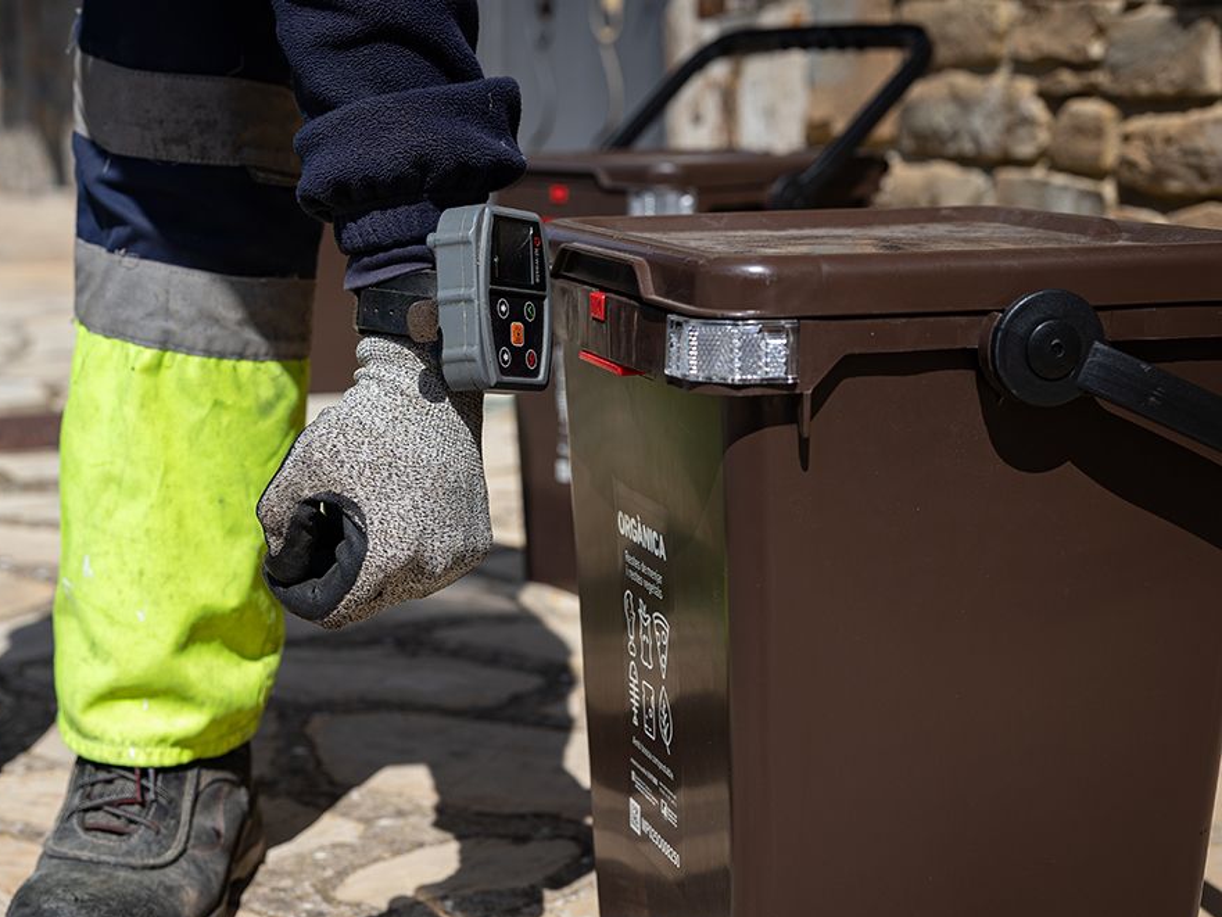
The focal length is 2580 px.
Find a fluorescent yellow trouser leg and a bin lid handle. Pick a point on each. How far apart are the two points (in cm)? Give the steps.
Fluorescent yellow trouser leg: pixel (165, 550), depth ~ 159.9 cm
Bin lid handle: pixel (781, 42), depth ~ 222.9 cm
Difference across the image ~ 64.2 cm
Depth difference = 222.9 - 159.9 = 63.0 cm
Straight-line distance = sqrt(difference across the image**2 + depth difference**2) = sqrt(64.2**2 + 63.0**2) = 89.9 cm
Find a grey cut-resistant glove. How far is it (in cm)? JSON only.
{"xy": [380, 493], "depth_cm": 135.1}
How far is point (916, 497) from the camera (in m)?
1.30
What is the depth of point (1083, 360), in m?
1.29
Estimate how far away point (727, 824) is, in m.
1.34
